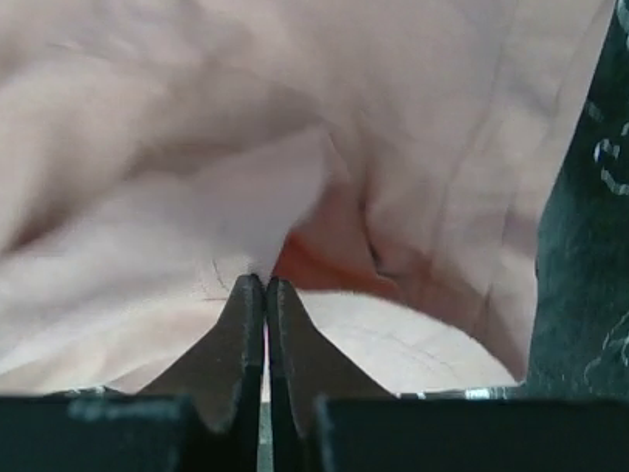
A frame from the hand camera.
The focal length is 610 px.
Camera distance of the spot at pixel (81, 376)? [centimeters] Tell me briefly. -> Measured from the camera, the spot at pixel (81, 376) is 30.5 cm away.
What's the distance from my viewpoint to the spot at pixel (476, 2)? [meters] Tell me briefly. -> The distance between the lens and the spot at pixel (476, 2) is 0.222 m.
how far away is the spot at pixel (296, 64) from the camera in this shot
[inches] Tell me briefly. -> The spot at pixel (296, 64) has a depth from the camera of 9.6 in.
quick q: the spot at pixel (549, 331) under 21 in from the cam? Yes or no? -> yes
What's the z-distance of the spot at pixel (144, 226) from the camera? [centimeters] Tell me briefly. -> From the lens, the spot at pixel (144, 226) is about 26.3 cm away.
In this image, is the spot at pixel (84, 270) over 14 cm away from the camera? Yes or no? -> yes
